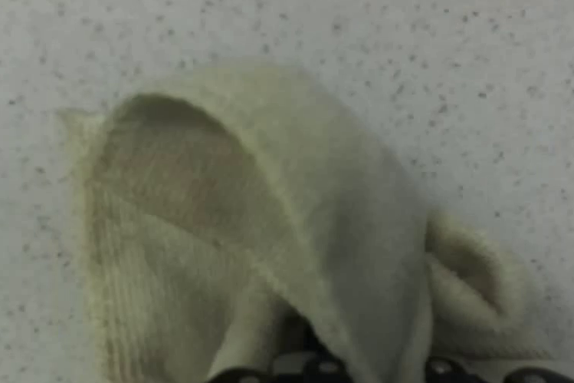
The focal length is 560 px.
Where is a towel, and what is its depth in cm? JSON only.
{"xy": [264, 229], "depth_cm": 14.2}
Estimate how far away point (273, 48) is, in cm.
15.7
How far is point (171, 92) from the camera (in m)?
0.14
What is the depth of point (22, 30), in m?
0.15
